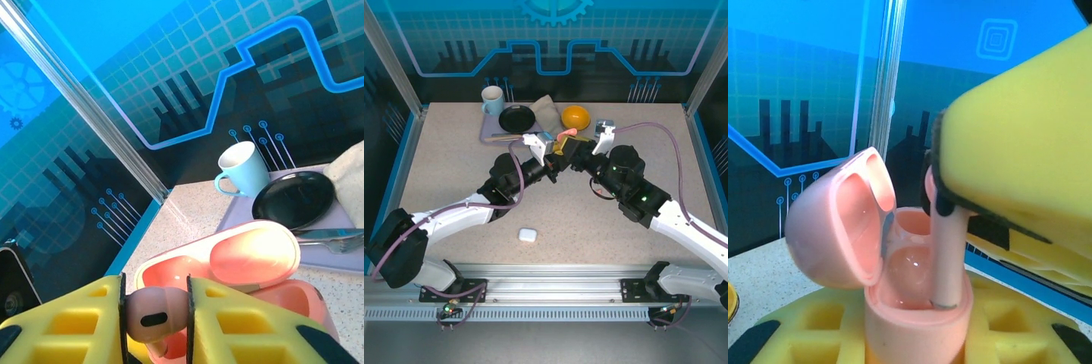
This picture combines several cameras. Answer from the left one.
the pink earbud @ <155, 316> from gripper fingertips (centimeters): 1.2
